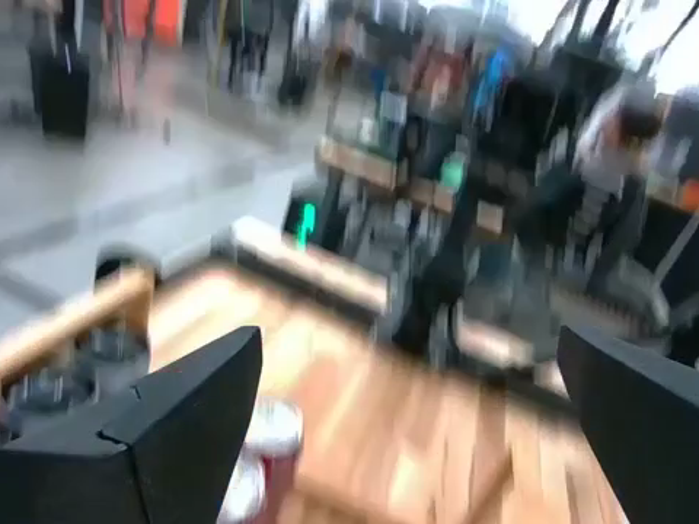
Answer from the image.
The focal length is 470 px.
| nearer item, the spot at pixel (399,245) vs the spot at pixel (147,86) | spot at pixel (399,245) |
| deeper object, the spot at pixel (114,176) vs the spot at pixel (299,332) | spot at pixel (114,176) |
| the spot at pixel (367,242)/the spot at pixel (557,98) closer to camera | spot at pixel (557,98) |
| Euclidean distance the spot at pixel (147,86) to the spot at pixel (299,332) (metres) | 5.11 |
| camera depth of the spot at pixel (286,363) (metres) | 0.67 |
